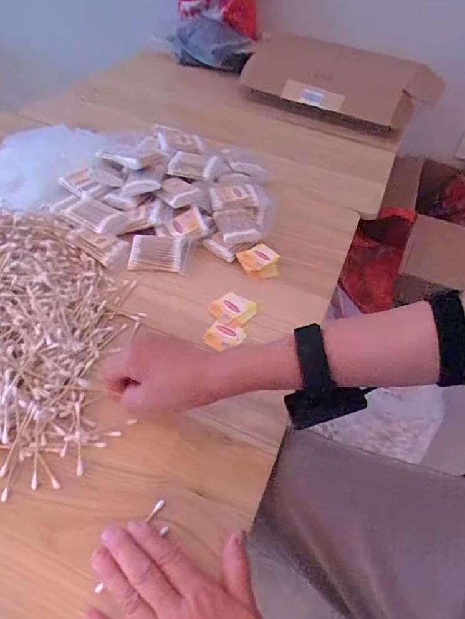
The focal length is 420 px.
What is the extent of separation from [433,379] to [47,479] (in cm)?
35.9

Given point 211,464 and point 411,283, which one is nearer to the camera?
point 211,464

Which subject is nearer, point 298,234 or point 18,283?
point 18,283

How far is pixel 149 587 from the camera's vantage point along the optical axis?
0.324 m

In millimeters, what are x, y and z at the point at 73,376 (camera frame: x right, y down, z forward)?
(-170, 72, 450)

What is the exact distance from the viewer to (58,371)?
45.0 cm

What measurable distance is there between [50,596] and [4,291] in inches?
12.63

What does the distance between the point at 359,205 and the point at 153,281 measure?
408 mm

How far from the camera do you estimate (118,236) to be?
0.630 meters

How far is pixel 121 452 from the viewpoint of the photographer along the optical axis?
1.387 ft

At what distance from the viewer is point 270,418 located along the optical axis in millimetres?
458

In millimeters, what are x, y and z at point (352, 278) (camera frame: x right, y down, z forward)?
(320, -84, 1120)

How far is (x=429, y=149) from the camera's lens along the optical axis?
1142 millimetres

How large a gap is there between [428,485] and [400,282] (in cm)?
77.7

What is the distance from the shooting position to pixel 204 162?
2.269 ft

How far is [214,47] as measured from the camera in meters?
1.080

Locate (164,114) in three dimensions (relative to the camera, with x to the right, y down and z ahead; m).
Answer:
(-0.172, -0.498, 1.070)

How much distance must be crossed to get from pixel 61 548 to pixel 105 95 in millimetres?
973

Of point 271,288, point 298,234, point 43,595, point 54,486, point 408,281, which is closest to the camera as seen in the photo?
point 43,595

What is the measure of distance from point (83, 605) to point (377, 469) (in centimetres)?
29.7

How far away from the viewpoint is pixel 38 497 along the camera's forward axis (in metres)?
0.388

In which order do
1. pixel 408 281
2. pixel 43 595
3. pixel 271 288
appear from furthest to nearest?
pixel 408 281, pixel 271 288, pixel 43 595

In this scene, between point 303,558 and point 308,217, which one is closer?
point 303,558
